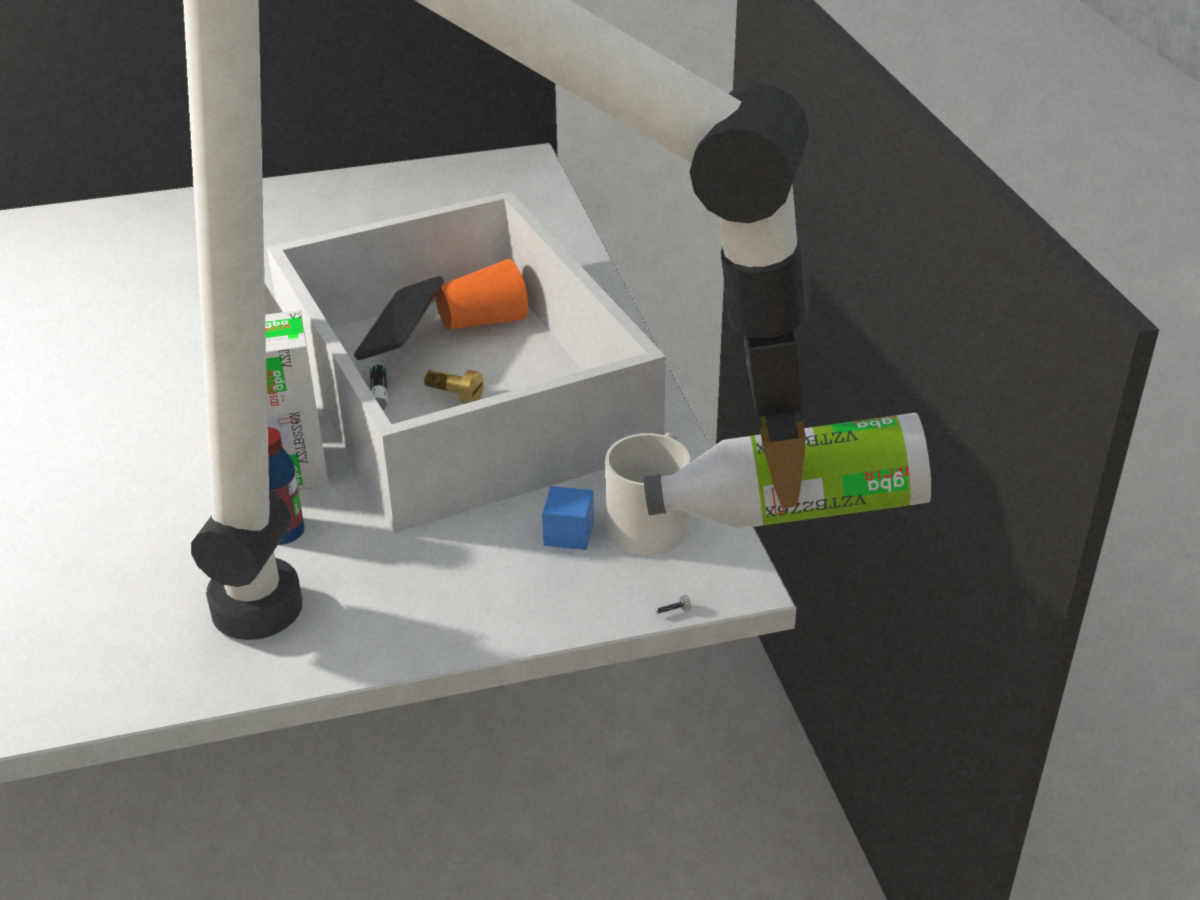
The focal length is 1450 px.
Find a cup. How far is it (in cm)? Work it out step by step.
Location: (484, 297)
Opposite edges: (439, 314), (524, 286)
Apparent size = √((524 − 439)² + (314 − 286)²) = 89 px
Physical size ≈ 10.4 cm
Distance from the camera = focal length × physical size ÷ apparent size = 1450 × 10.4 ÷ 89 = 169.4 cm
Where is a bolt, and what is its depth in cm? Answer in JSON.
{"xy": [680, 604], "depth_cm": 133.6}
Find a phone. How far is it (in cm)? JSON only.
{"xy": [399, 318], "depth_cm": 163.7}
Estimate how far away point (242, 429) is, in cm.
118.7
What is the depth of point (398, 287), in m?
1.739
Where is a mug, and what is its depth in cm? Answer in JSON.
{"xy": [630, 498], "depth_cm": 136.5}
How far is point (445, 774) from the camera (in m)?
2.280
